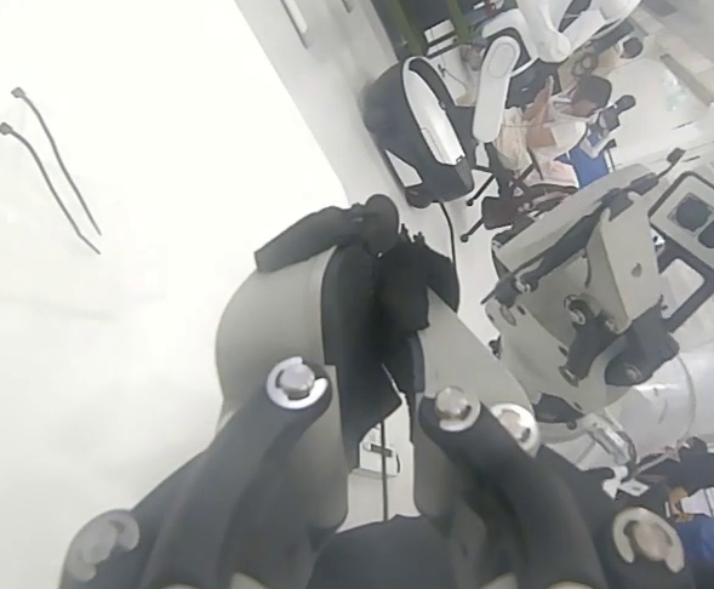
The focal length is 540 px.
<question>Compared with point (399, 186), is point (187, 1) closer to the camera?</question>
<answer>Yep</answer>
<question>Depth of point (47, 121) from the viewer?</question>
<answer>0.340 m</answer>
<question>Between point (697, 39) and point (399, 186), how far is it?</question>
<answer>5.280 m</answer>
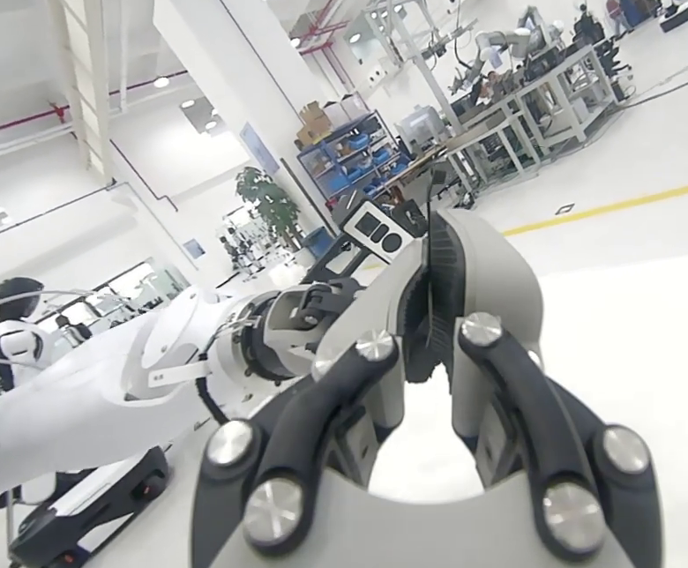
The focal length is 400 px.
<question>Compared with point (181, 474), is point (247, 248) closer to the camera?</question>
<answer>Nope</answer>
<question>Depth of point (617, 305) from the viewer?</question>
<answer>0.466 m</answer>
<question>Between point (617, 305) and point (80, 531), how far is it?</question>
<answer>2.943 m</answer>
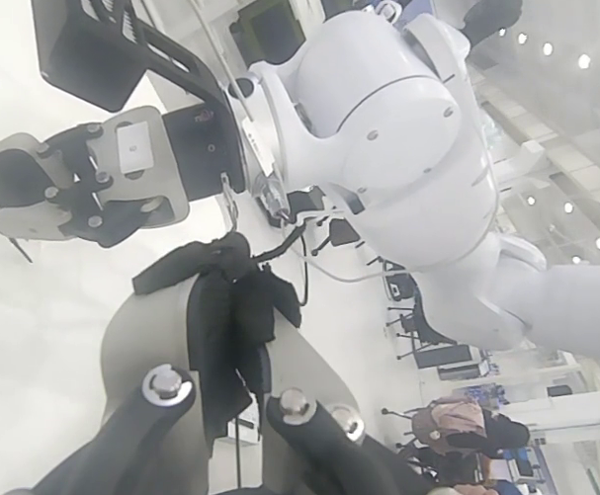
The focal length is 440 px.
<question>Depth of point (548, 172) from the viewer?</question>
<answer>6.097 m</answer>
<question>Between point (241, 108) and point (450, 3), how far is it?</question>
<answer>7.057 m</answer>
